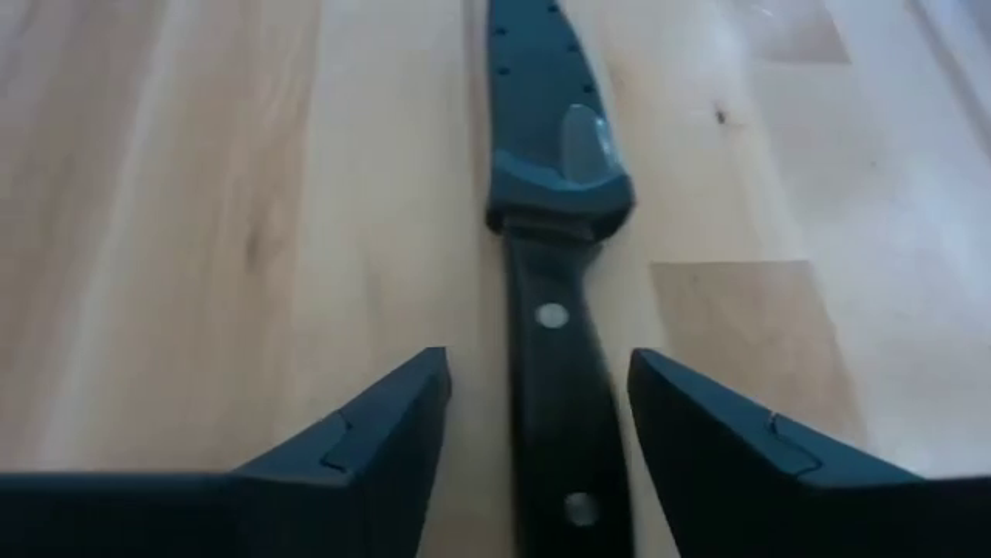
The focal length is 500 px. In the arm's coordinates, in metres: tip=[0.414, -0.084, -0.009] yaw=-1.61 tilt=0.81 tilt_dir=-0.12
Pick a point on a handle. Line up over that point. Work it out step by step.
Handle: pixel (552, 357)
Spot straight below the gripper: (545, 372)
Offset right in the picture ~ 0.000 m
Offset up in the picture ~ -0.001 m
Picture right, in the arm's axes = (cos(yaw), sin(yaw)) = (cos(-1.61), sin(-1.61)) = (-0.039, -0.999)
Picture up, in the arm's axes = (-sin(yaw), cos(yaw)) = (0.999, -0.039)
Move = offset right * picture right + offset up * picture up = 0.000 * (-0.039, -0.999) + (-0.001) * (0.999, -0.039) = (-0.001, 0.000) m
Target = tip + move = (0.414, -0.084) + (-0.001, 0.000) = (0.413, -0.084) m
Distance to move = sqrt((-0.001)**2 + 0.000**2) = 0.001 m
Lined up before moving (within 0.02 m)? 0.001 < 0.02, so yes
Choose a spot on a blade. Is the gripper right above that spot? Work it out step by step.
Blade: pixel (541, 93)
Spot straight below the gripper: (545, 372)
Offset right in the picture ~ 0.000 m
Offset up in the picture ~ 0.069 m
Picture right, in the arm's axes = (cos(yaw), sin(yaw)) = (cos(-1.61), sin(-1.61)) = (-0.039, -0.999)
Picture up, in the arm's axes = (-sin(yaw), cos(yaw)) = (0.999, -0.039)
Move = offset right * picture right + offset up * picture up = 0.000 * (-0.039, -0.999) + 0.069 * (0.999, -0.039) = (0.069, -0.003) m
Target = tip + move = (0.414, -0.084) + (0.069, -0.003) = (0.483, -0.087) m
Distance to move = sqrt(0.069**2 + (-0.003)**2) = 0.069 m
Lined up (within 0.02 m)? 0.069 >= 0.02, so no
